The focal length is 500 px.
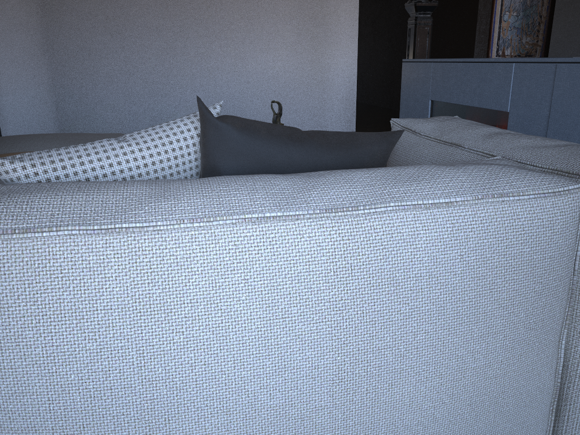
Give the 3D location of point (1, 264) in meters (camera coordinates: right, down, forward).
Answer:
(-0.38, 0.06, 0.67)

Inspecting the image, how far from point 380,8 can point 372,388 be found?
358 inches

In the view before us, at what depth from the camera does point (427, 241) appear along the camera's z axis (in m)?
0.79

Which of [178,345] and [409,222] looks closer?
[178,345]

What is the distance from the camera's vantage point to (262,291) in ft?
2.44

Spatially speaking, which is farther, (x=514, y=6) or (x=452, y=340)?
(x=514, y=6)

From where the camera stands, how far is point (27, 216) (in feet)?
2.28

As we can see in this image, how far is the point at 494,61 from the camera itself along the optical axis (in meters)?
2.73

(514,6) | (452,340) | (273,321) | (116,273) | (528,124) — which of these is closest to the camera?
(116,273)

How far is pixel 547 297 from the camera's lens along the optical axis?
2.86 feet

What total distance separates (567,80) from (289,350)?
2.08m

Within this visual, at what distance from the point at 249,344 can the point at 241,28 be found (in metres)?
5.32

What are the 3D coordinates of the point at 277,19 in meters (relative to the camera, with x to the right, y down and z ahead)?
(-0.14, -2.23, 5.57)

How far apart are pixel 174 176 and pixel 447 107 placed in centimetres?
266

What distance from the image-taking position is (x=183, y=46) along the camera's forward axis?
545 centimetres

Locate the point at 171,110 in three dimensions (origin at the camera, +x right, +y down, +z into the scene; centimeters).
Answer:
(-132, -123, 562)

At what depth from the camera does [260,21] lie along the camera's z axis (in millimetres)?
5541

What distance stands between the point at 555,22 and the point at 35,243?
606cm

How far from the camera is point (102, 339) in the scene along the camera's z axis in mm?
704

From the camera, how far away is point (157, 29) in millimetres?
5347

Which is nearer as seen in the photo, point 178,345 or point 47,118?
point 178,345

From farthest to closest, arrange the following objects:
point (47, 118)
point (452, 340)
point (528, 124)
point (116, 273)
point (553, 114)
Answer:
point (47, 118) → point (528, 124) → point (553, 114) → point (452, 340) → point (116, 273)

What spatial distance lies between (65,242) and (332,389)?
452 millimetres
